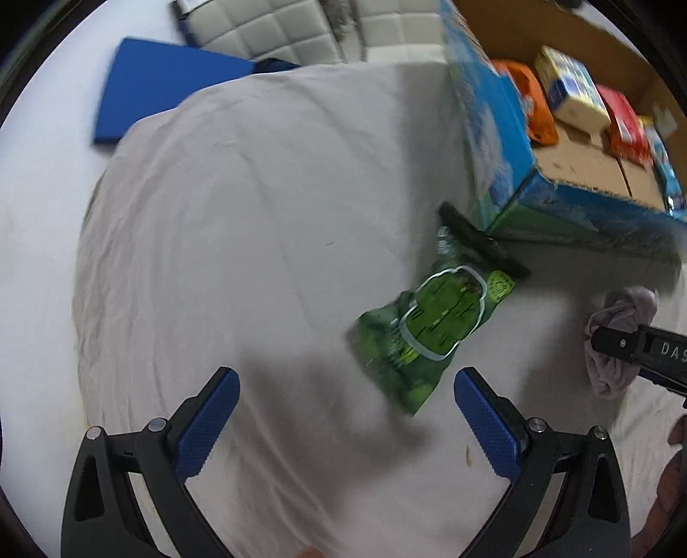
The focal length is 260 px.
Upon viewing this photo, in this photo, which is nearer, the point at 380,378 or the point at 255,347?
the point at 380,378

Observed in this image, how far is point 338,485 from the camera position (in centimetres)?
18.1

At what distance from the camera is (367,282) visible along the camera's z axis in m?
0.20

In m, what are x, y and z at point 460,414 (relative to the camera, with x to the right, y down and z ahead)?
(0.086, 0.092, 0.169)

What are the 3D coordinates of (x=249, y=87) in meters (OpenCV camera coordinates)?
(-0.129, -0.274, 0.258)

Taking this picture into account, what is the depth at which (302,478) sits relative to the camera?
18.8cm

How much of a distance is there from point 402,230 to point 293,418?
0.17m

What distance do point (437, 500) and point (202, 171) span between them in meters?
0.41

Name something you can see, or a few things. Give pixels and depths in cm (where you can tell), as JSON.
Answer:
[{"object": "red pack", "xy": [623, 124]}, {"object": "blue mat", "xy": [154, 89]}, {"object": "orange pack", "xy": [530, 98]}, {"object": "green snack bag", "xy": [433, 326], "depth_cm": 15.0}, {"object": "yellow-white pack", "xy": [570, 89]}, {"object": "blue printed cardboard box", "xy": [506, 141]}]

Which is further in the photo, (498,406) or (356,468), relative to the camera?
(356,468)

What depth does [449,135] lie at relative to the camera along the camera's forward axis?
0.19 metres

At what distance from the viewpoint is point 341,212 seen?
0.683ft

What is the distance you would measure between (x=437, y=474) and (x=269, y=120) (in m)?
0.38

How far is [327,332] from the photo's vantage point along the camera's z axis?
199mm

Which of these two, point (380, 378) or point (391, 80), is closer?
point (380, 378)

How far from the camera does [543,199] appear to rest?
0.293ft

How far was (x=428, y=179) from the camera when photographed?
0.20 metres

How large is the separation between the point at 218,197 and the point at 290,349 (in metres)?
0.17
